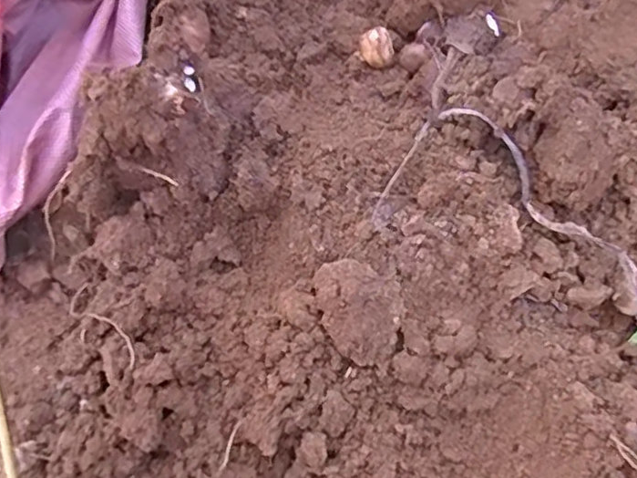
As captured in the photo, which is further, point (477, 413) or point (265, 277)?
point (265, 277)

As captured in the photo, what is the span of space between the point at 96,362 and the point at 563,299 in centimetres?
44.3

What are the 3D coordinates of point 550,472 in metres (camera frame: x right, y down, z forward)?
(0.190, 0.190, 0.475)

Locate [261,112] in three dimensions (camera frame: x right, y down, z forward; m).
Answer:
(-0.055, -0.124, 0.582)

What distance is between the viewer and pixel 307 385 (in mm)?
504

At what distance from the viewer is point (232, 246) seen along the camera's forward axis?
57.6 cm

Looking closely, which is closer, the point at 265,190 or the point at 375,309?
the point at 375,309

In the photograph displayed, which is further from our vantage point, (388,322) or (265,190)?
(265,190)

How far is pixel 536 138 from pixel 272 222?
0.264 m

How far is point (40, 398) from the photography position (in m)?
0.543

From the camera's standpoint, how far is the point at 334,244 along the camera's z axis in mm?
552

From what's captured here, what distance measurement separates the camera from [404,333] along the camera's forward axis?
51.0 centimetres

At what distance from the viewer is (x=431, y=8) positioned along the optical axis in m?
0.663

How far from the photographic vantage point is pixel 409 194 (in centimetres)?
56.5

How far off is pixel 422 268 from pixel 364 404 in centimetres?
12.9

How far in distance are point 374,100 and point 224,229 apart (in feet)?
0.722

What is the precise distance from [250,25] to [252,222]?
249 mm

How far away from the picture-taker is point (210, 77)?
1.866 feet

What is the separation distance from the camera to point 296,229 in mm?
569

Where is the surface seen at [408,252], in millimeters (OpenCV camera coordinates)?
(81, 12, 529)
